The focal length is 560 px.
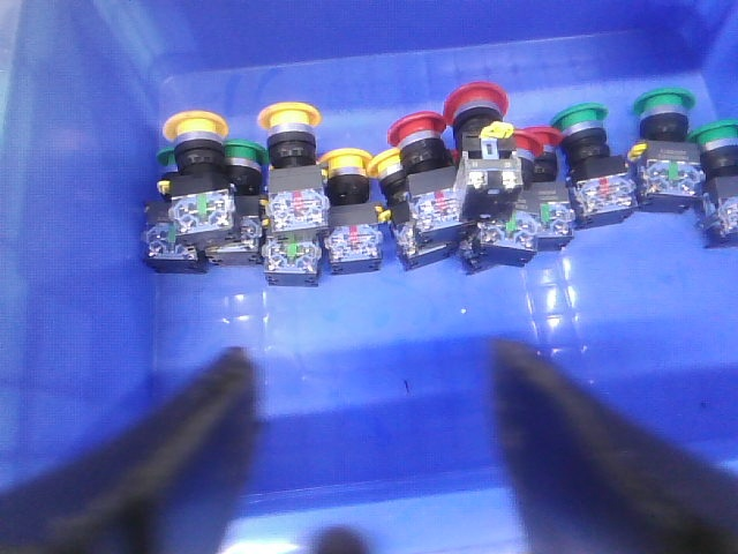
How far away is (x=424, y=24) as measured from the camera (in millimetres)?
406

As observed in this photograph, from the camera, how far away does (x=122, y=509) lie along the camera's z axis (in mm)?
68

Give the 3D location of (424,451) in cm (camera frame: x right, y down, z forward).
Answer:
(3.3, 12.0, 34.0)

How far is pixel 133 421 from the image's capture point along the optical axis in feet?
1.04

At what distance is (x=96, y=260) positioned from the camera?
294 mm

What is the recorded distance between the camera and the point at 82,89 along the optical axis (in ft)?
0.98

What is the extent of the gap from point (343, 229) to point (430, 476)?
0.16m

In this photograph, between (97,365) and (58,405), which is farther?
(97,365)

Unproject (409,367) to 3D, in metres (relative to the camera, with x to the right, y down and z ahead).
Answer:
(0.025, 0.073, 0.356)

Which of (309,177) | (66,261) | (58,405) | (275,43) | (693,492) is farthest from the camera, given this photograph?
(275,43)

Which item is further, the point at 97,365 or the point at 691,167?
the point at 691,167

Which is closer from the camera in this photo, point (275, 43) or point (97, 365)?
point (97, 365)

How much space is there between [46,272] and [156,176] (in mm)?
157

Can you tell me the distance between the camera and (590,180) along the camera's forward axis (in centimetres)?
36.3

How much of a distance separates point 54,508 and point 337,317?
0.989 feet

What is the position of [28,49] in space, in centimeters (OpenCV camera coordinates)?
(-15.1, -8.9, 25.2)

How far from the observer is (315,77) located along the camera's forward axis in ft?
1.40

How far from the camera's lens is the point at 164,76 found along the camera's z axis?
1.362ft

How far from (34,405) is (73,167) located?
0.12 meters

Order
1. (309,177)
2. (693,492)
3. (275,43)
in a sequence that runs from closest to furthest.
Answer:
(693,492)
(309,177)
(275,43)

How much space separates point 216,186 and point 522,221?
18.0 centimetres

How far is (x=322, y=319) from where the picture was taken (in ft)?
1.20

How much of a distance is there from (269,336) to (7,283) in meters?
0.17
